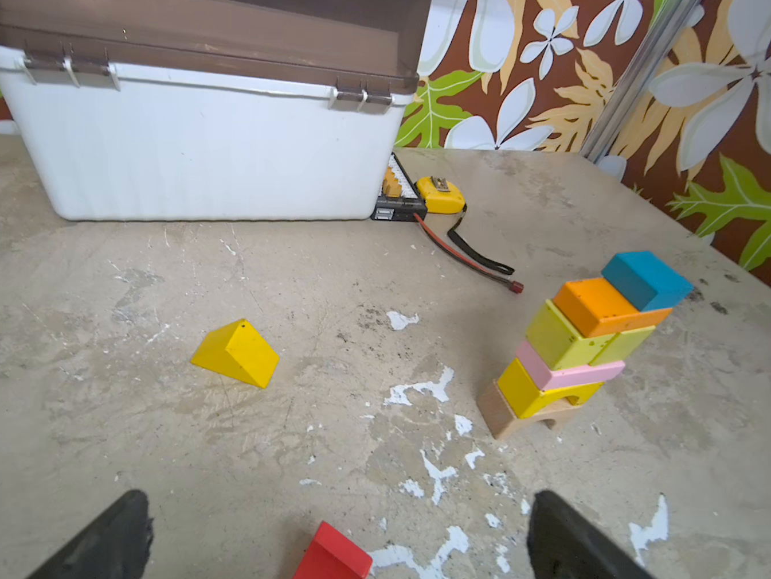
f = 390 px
Suppose the robot wants the yellow-green block at <560, 335> dead centre in its view. Should it rotate the camera left or right?
Answer:
Right
If columns are counted from the image's left edge, is the teal block at <646, 278>'s column number minus the yellow arch at <527, 393>'s negative or positive?
Answer:
Positive
Looking from the camera, where would a wedge on the teal block at <646, 278> stop it from drifting sideways into the yellow arch at <527, 393>, left or right?
Answer:
Left
